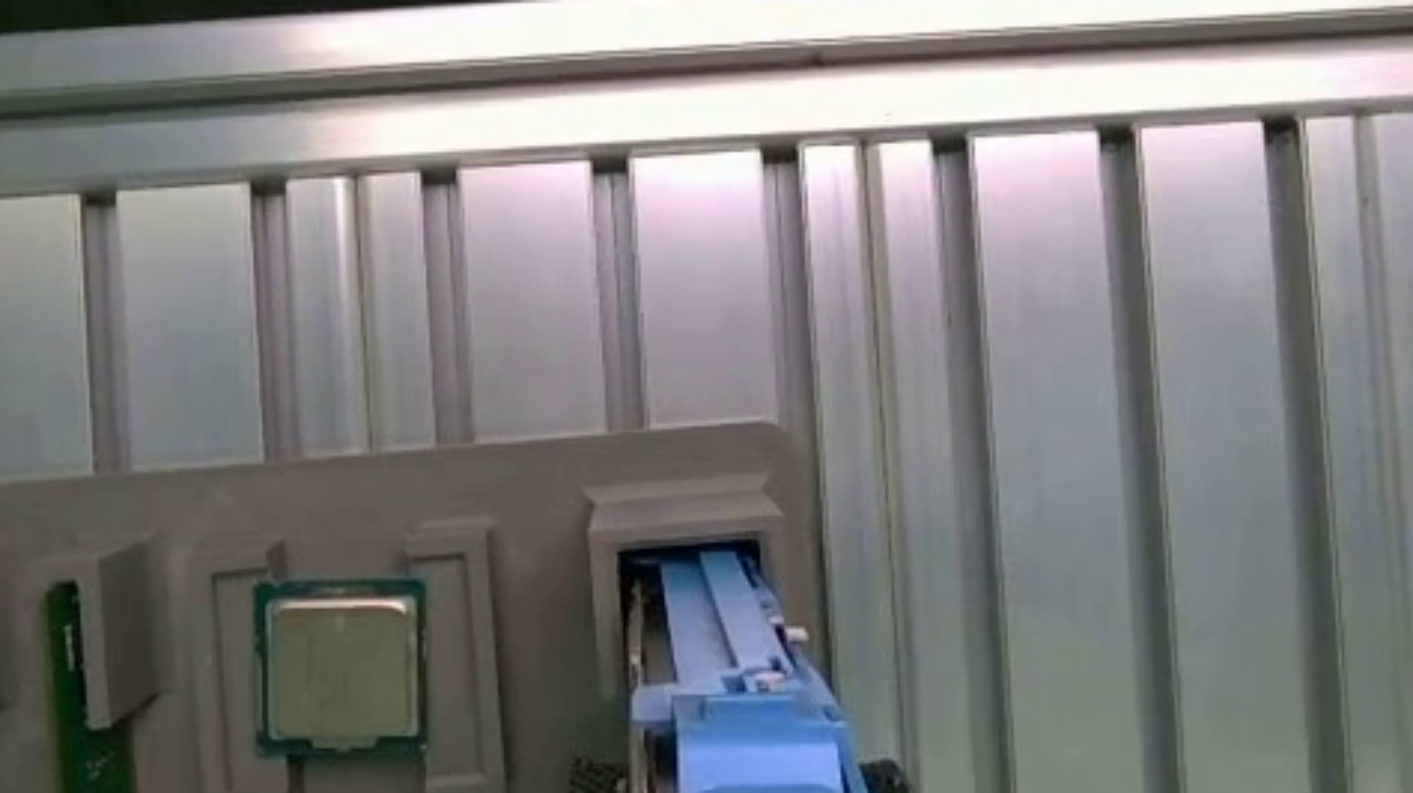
Q1. At a 0.7in opening, is the processor chip narrow enough for the gripper fingers?
A1. no

Q2. left or right: which way should the processor chip move to be centred horizontally in the shot?
A2. right

